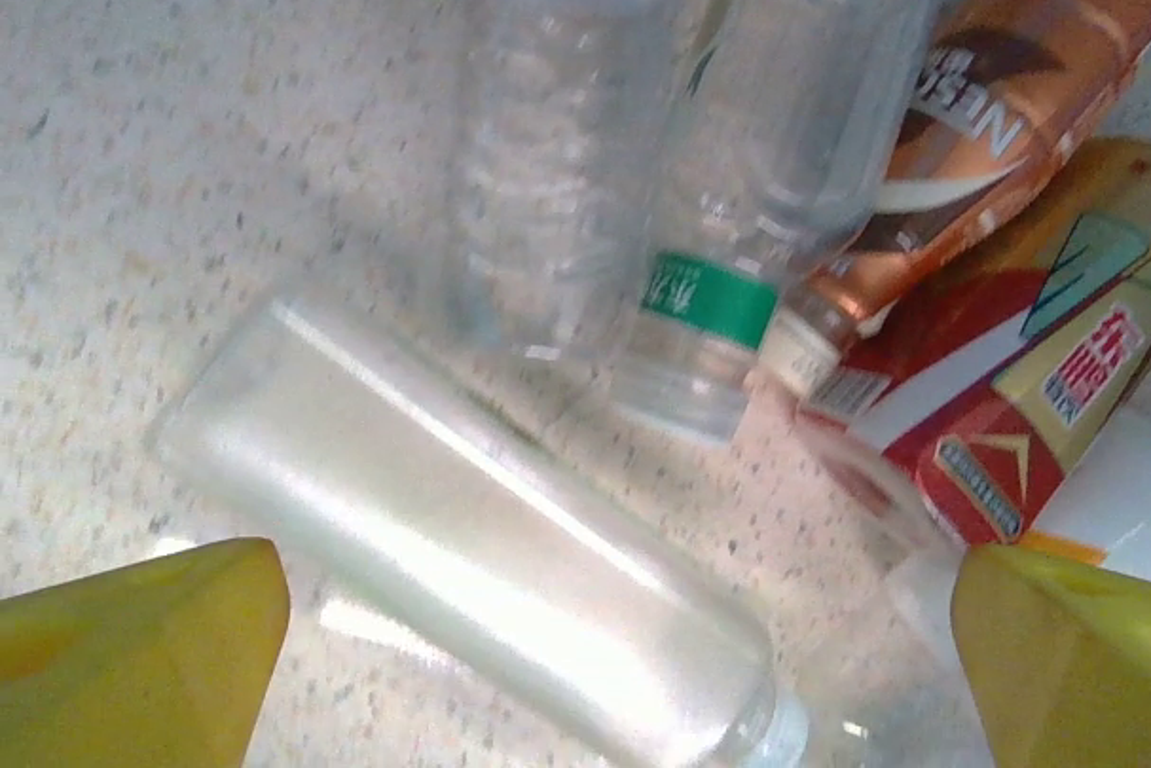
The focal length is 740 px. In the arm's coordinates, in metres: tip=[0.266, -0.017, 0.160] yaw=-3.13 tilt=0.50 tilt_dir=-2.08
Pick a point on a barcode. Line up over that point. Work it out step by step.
Barcode: pixel (848, 393)
Going straight down, the gripper lands at: (514, 426)
Gap right in the picture: about 0.101 m
Gap up in the picture: about 0.004 m
Picture right, in the arm's axes = (cos(yaw), sin(yaw)) = (cos(-3.13), sin(-3.13)) = (-1.000, -0.012)
Picture up, in the arm's axes = (-sin(yaw), cos(yaw)) = (0.012, -1.000)
Move = gap right * picture right + gap up * picture up = 0.101 * (-1.000, -0.012) + 0.004 * (0.012, -1.000) = (-0.101, -0.005) m
New position = tip + move = (0.266, -0.017) + (-0.101, -0.005) = (0.165, -0.022) m
Distance to move = sqrt((-0.101)^2 + (-0.005)^2) = 0.101 m
Lined up already (within 0.02 m)? 0.101 >= 0.02, so no
